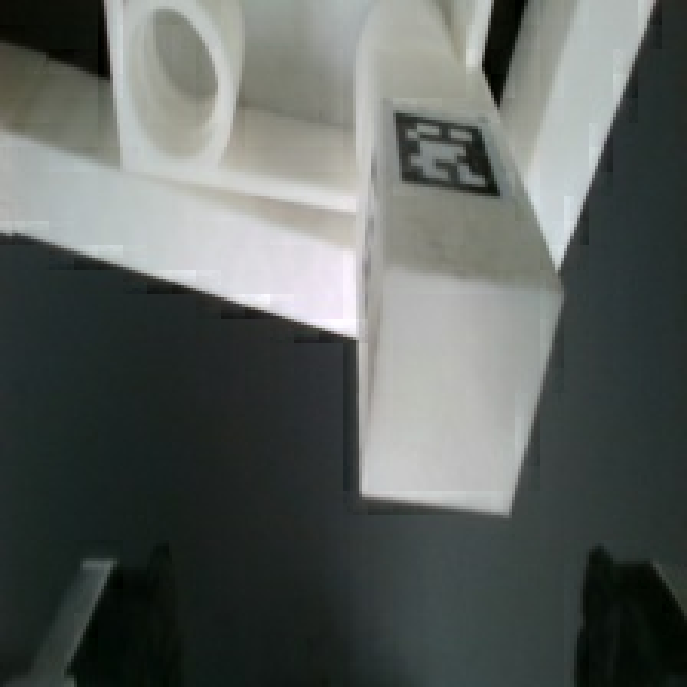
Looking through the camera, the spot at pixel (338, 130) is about 0.170 m away.
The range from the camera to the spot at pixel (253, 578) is 0.270 m.
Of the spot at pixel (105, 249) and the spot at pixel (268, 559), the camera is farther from the spot at pixel (268, 559).
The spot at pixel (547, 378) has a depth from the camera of 0.218 m.
